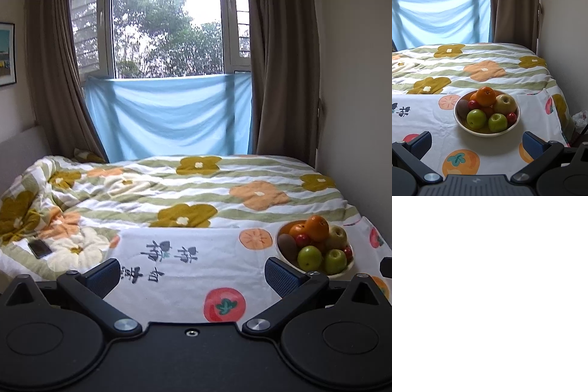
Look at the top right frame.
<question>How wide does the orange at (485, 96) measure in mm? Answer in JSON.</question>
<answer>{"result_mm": 60}</answer>
